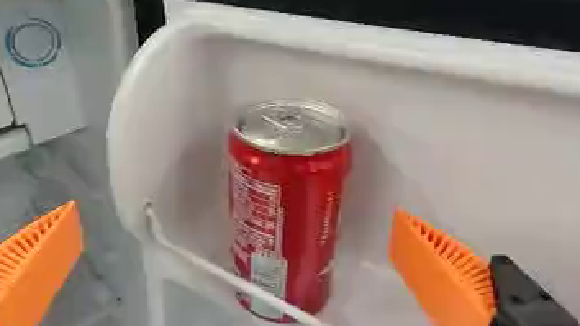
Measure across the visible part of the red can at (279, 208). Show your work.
Actual span ≈ 5.0 cm
Edge pixels: (230, 208), (339, 208)
Span in pixels = 339 − 230 = 109 px
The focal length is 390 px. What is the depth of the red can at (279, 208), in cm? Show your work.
Distance from the camera = focal length × actual span ÷ span in pixels = 390 × 5.0 ÷ 109 = 17.9 cm
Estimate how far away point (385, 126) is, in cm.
18.4
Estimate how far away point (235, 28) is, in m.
0.199
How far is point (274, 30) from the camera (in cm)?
18.9
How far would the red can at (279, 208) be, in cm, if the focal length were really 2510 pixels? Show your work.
Distance from the camera = focal length × actual span ÷ span in pixels = 2510 × 5.0 ÷ 109 = 115.1 cm
